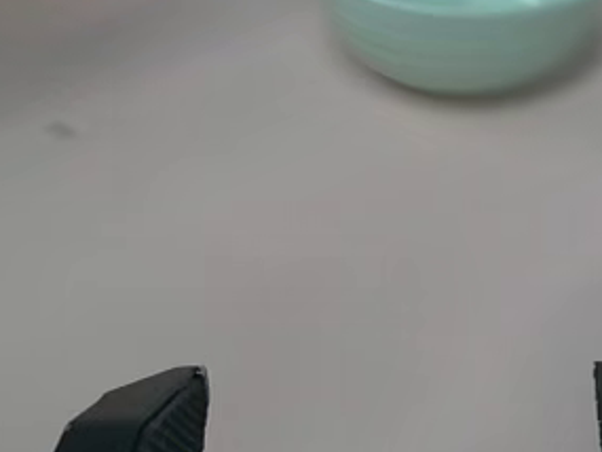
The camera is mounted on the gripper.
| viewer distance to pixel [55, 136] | 0.355 meters. |
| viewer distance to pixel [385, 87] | 0.376 meters. |
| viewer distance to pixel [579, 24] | 0.334 meters. |
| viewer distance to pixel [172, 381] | 0.093 meters. |
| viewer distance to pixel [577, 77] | 0.380 meters. |
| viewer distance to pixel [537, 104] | 0.366 meters. |
